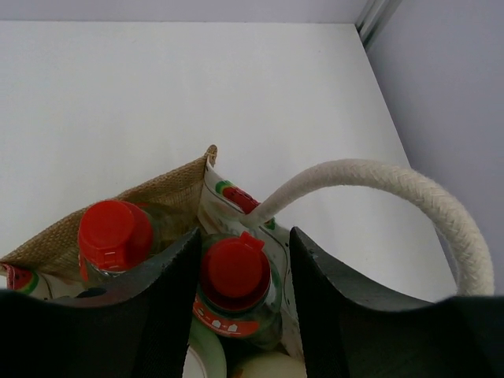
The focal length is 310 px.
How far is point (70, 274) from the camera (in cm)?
19.9
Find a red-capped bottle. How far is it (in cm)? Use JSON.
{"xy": [239, 295], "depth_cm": 11.7}
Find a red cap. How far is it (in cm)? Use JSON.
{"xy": [116, 234], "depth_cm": 12.2}
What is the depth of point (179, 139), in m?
0.368
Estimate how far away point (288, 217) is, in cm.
35.7
